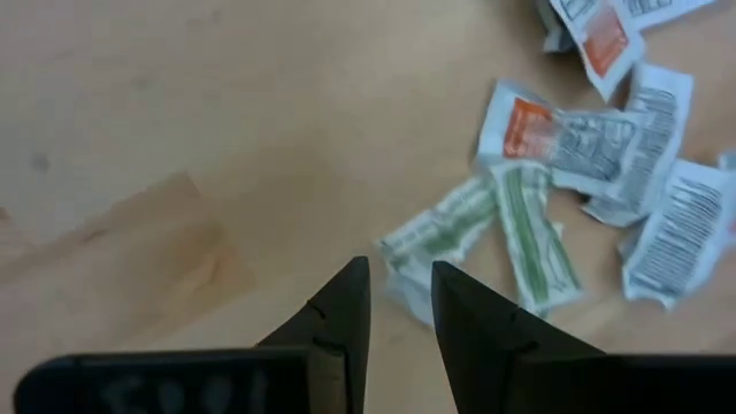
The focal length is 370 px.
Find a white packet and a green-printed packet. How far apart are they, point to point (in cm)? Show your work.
White packet: at (660, 97), depth ≈ 13.8 cm
Green-printed packet: at (547, 282), depth ≈ 14.4 cm
Gap in the image plane ≈ 8.1 cm
Depth gap = 14.4 − 13.8 = 0.6 cm
Distance = √(gap in the image plane² + depth gap²) = √(8.1² + 0.6²) = 8.1 cm
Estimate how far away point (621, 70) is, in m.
0.132
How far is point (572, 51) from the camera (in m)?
0.128
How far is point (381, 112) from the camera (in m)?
0.120
